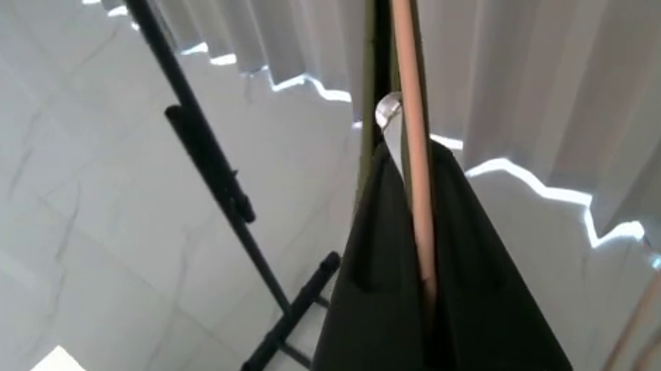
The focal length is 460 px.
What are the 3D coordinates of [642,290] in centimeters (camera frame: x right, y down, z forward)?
(79.6, 26.9, 109.6)

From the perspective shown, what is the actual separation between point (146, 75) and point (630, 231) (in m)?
1.78

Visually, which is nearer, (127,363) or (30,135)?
(127,363)

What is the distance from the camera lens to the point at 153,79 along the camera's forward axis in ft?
6.03

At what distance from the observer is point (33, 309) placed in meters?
1.31

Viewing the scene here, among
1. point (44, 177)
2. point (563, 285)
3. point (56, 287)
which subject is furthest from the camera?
point (44, 177)

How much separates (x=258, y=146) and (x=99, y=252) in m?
0.57

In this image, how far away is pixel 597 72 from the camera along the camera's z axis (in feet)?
3.02

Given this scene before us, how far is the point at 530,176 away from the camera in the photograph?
131.7cm

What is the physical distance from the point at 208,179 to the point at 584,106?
0.85 meters

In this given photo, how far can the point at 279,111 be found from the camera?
1.64m

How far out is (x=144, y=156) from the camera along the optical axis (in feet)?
5.26

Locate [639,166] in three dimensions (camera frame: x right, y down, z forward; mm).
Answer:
(715, -43, 982)

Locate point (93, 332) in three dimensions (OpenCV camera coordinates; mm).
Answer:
(-613, 381, 1253)

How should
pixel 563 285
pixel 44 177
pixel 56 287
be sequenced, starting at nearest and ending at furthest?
pixel 563 285 < pixel 56 287 < pixel 44 177

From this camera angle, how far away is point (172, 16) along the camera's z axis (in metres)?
1.79

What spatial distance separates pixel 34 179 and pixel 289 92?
0.90 m

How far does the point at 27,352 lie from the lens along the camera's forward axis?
1234mm

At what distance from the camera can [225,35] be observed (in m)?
1.72

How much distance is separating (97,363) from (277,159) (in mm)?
741

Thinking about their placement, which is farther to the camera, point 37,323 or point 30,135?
point 30,135

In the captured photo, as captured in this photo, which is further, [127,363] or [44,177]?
[44,177]

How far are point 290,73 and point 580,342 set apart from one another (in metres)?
1.26
